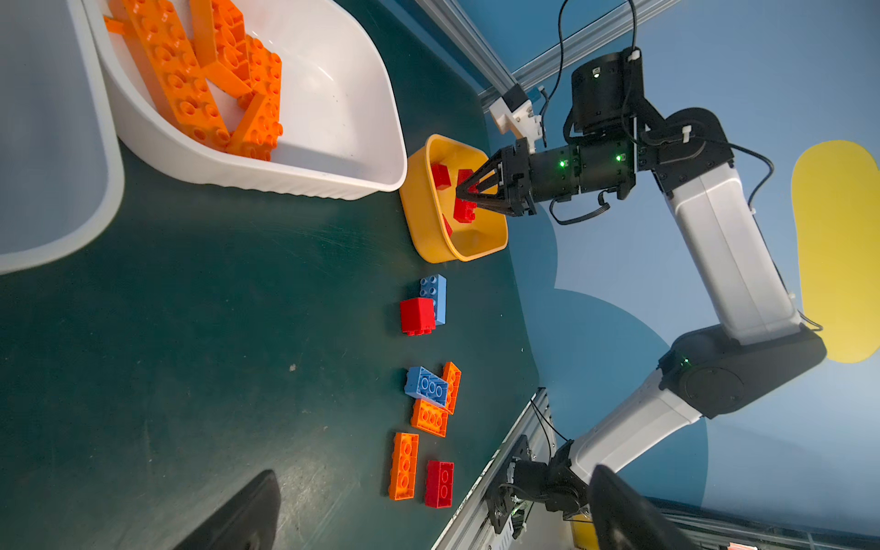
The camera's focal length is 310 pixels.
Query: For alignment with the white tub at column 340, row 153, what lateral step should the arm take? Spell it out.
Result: One hundred six millimetres left.
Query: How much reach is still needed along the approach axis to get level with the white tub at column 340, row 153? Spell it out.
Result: Three hundred twelve millimetres.
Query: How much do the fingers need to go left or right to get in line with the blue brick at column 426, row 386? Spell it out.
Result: Ten millimetres left.
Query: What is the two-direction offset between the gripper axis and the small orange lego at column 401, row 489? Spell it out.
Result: Thirty-seven millimetres left, two hundred fifty millimetres down.
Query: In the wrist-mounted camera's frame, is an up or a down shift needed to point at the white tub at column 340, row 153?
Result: Up.
